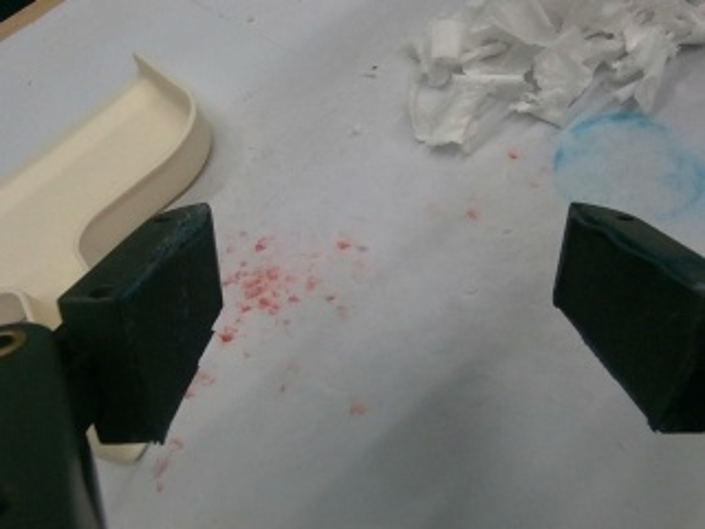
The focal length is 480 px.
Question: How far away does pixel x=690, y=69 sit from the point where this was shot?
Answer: approx. 16.9cm

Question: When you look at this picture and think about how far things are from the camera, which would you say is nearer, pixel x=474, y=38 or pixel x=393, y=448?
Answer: pixel x=393, y=448

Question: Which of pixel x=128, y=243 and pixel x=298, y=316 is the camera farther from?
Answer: pixel x=298, y=316

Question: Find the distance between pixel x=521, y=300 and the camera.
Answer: approx. 13.9cm

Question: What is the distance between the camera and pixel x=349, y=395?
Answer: approx. 13.8cm

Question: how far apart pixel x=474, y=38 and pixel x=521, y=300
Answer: approx. 12.6cm

